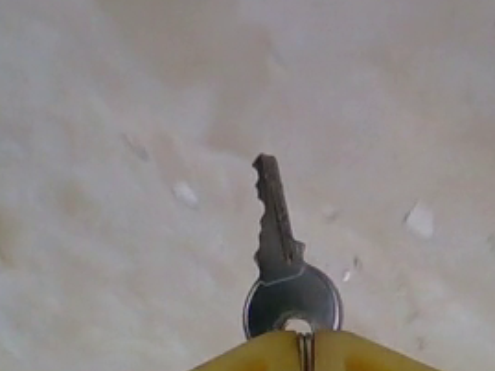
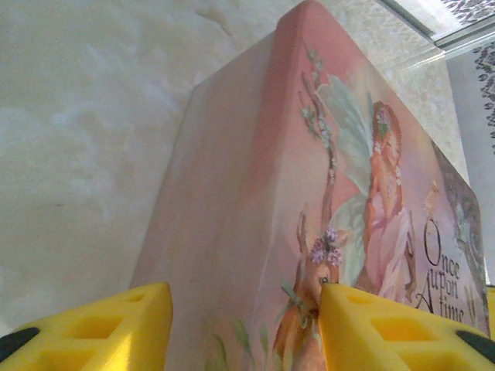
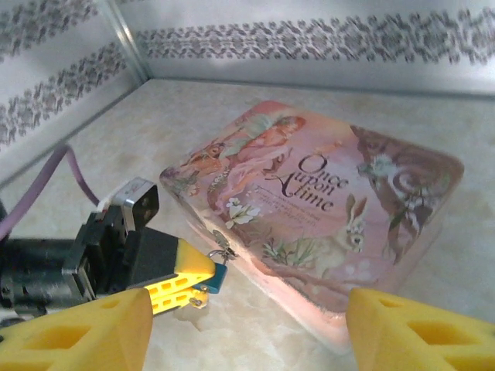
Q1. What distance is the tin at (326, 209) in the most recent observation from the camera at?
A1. Roughly 0.250 m from the viewpoint.

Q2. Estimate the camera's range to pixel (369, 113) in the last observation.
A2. 0.467 m, roughly.

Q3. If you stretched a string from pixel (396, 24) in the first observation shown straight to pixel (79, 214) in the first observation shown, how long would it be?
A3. Somewhere around 0.092 m.

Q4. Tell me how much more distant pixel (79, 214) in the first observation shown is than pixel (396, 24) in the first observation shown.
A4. 0.042 m.

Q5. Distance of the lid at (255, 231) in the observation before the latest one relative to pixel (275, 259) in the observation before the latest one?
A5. I get 0.010 m.

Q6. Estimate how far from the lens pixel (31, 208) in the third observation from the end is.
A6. Around 0.191 m.

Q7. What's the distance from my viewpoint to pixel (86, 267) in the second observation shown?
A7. Somewhere near 0.131 m.

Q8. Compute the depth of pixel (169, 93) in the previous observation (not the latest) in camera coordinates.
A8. I'd estimate 0.171 m.

